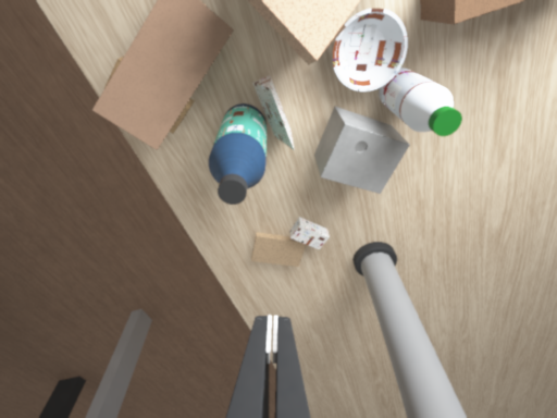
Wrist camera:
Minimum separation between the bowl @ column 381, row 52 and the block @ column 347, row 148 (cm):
3.5
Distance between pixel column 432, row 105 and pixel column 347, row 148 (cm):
11.6
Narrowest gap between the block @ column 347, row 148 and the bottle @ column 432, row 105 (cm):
2.4
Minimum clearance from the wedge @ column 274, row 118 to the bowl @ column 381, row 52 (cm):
8.5
